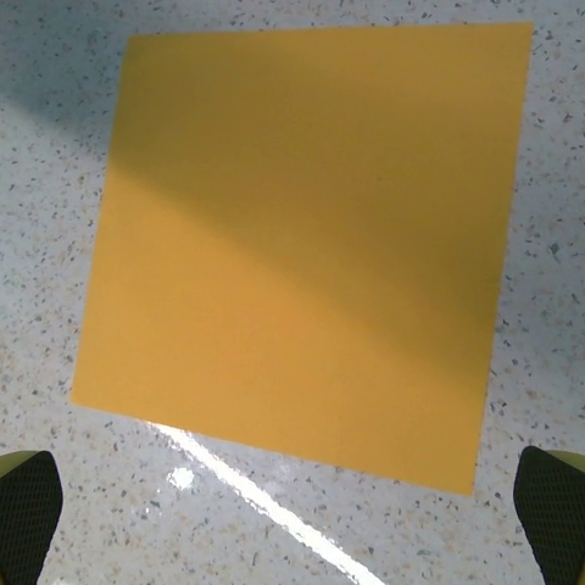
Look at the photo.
How far forward is the paper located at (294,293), measured from the fingertips along where the gripper points (cm)?
Answer:
12.7 cm
gripper axis vs the paper: inside 5 cm?
Answer:
Yep
